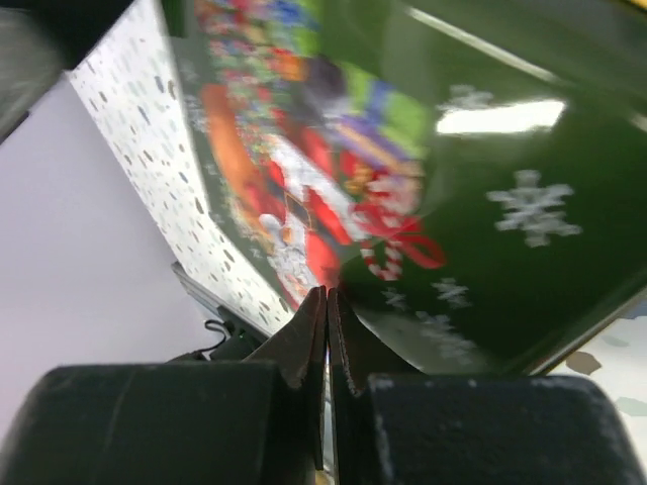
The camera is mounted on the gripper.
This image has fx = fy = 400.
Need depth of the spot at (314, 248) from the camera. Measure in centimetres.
14.1 centimetres

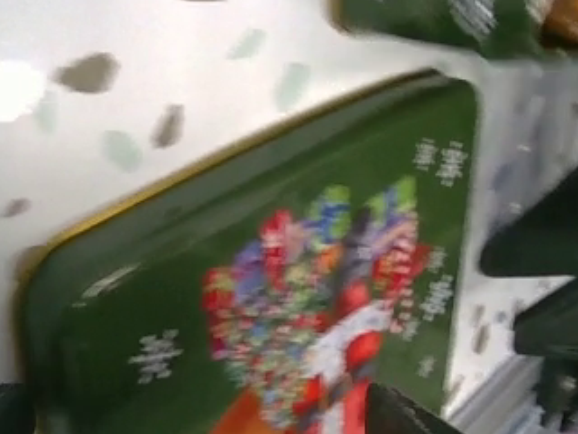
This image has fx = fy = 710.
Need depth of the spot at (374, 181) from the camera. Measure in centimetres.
19.8 centimetres

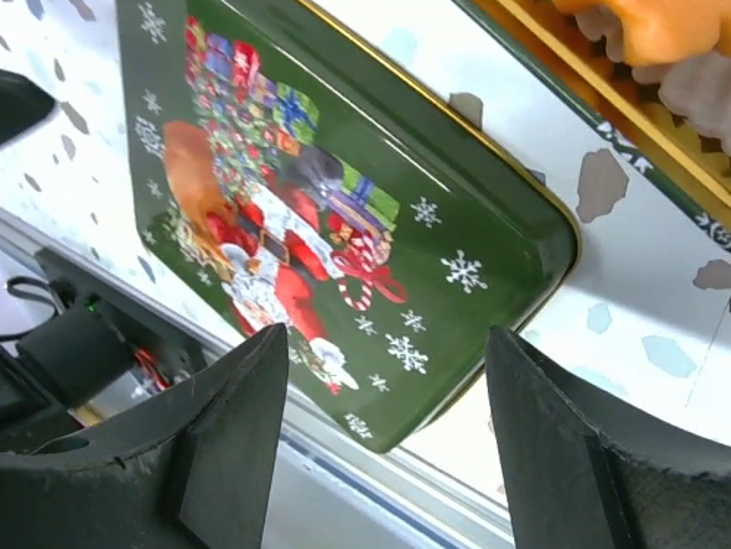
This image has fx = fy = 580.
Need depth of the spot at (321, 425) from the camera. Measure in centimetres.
32.4 centimetres

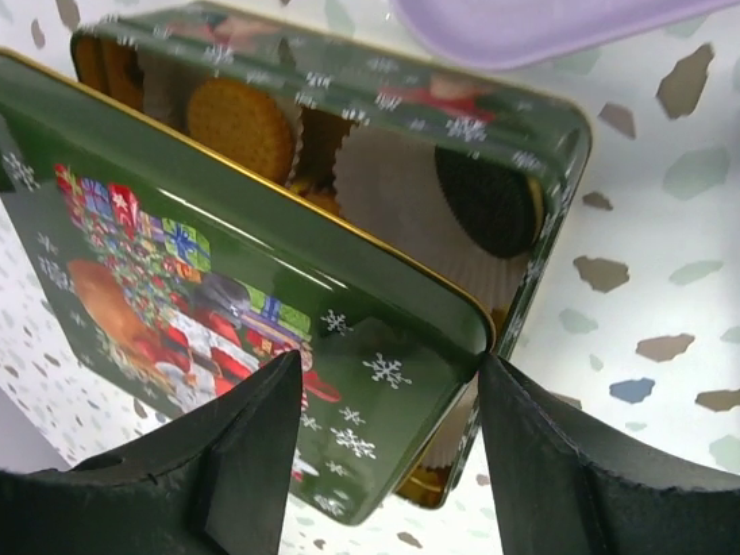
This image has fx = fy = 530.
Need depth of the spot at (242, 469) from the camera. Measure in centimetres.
9.0 centimetres

